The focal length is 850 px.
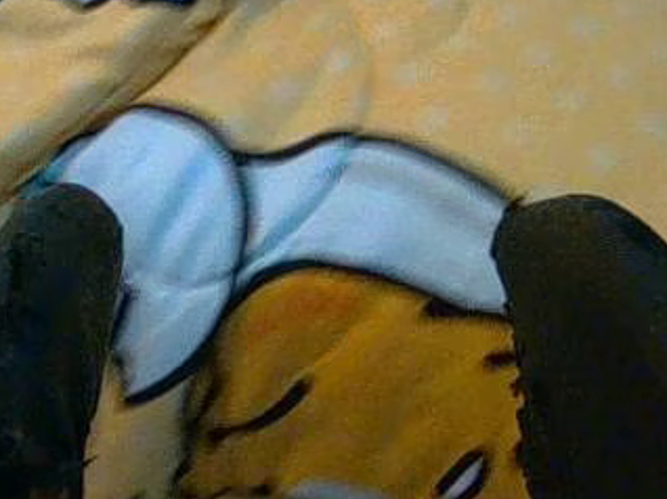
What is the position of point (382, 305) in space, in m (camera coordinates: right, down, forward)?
(0.017, 0.020, 0.315)

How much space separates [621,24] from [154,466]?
10.68 inches

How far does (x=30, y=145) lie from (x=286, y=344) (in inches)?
4.90

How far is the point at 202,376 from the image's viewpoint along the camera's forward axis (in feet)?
1.082

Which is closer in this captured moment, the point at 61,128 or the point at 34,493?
the point at 34,493

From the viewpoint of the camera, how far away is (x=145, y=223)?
1.053 ft

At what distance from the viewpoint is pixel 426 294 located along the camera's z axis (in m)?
0.314

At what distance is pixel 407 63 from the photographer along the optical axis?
0.347 meters

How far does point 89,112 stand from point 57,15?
0.163 feet

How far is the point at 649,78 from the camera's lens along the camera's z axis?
359 millimetres

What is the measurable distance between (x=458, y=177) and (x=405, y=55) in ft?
0.205

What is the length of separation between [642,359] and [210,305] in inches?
10.02

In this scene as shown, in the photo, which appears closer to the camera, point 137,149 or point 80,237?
point 80,237

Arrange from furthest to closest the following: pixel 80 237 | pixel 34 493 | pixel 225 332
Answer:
1. pixel 225 332
2. pixel 80 237
3. pixel 34 493

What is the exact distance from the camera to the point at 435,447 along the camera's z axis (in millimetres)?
330

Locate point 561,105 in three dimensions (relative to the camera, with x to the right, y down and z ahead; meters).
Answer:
(0.089, -0.057, 0.341)

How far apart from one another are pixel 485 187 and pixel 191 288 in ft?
0.377

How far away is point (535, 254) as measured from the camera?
0.099 m

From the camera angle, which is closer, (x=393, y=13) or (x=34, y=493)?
(x=34, y=493)

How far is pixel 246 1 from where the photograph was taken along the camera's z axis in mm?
368

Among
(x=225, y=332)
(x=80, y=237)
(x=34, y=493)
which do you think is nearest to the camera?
(x=34, y=493)

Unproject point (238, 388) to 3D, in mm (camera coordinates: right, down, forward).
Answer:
(-37, 53, 331)

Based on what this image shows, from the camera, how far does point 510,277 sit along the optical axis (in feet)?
0.353
